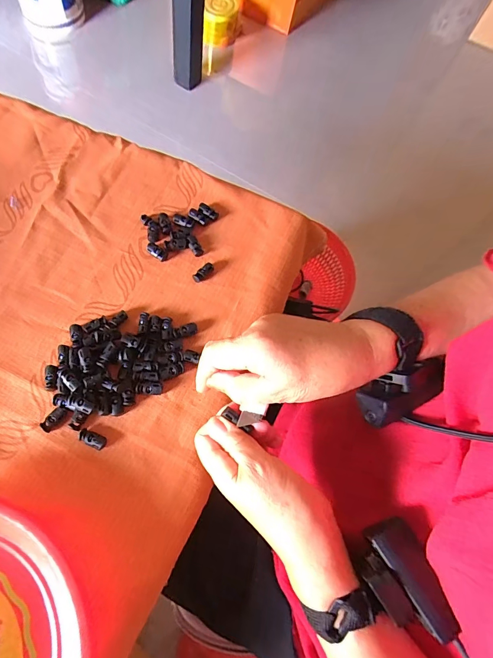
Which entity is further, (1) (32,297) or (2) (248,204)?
(2) (248,204)

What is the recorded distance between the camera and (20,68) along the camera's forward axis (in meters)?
1.386

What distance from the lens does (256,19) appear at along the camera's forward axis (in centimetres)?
155.7

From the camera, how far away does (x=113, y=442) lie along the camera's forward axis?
324 millimetres

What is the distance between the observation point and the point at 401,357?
0.296 m

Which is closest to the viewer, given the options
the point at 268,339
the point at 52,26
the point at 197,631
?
the point at 268,339

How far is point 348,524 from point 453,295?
0.215 meters

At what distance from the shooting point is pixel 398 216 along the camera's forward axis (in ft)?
6.427

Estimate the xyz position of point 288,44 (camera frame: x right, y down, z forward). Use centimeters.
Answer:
(12.5, -109.1, 154.6)

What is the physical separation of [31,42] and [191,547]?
1802 mm

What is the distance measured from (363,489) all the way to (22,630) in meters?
0.307

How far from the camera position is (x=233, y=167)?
1703mm

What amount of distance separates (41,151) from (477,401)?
0.576 meters

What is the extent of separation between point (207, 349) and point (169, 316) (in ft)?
0.416

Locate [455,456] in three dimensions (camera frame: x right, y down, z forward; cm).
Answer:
(14.3, 9.4, 26.7)

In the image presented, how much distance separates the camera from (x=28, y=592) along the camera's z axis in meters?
0.244

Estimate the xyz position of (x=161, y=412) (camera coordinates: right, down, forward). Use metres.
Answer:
(-0.095, 0.090, 0.347)

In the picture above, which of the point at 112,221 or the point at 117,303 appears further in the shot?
the point at 112,221

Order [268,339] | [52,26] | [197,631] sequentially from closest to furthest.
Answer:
[268,339] < [197,631] < [52,26]

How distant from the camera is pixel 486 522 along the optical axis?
0.216 m

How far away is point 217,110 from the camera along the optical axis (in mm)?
1545

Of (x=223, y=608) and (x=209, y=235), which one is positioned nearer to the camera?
(x=223, y=608)

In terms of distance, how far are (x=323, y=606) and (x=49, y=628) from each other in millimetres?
221
